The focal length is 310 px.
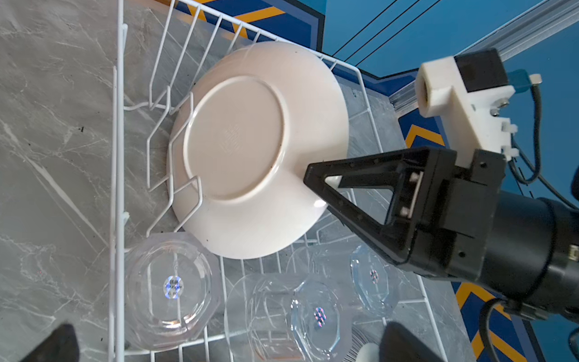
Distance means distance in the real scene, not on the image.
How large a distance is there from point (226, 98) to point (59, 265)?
7.87 inches

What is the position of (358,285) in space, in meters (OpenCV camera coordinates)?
(0.060, 0.091, 0.315)

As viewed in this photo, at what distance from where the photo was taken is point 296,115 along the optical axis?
25.7 cm

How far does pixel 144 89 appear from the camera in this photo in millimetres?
344

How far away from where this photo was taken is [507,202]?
20.8 cm

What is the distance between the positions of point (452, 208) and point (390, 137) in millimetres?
562

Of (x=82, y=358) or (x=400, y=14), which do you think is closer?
(x=82, y=358)

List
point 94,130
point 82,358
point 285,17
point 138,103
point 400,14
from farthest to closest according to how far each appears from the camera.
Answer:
point 400,14 > point 285,17 > point 138,103 > point 94,130 > point 82,358

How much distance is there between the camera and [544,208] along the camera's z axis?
0.207m

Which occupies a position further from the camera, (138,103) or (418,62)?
(418,62)

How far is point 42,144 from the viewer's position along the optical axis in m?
0.252

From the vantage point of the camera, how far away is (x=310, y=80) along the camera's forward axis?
0.866 feet

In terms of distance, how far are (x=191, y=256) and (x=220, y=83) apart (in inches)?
6.12

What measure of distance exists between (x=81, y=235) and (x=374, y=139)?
0.557 meters

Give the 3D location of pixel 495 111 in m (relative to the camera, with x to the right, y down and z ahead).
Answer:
(0.134, -0.044, 0.236)

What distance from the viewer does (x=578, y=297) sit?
0.193 meters

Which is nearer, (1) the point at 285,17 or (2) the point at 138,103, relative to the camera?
(2) the point at 138,103

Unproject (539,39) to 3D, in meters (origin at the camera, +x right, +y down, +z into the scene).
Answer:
(0.453, -0.249, 0.664)

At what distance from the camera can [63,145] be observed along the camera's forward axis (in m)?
0.265

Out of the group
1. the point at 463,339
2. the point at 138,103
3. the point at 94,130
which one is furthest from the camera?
the point at 463,339

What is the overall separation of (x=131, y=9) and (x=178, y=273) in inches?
13.44

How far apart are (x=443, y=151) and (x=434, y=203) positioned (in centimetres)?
2.8

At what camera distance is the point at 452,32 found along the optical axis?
66.0 centimetres
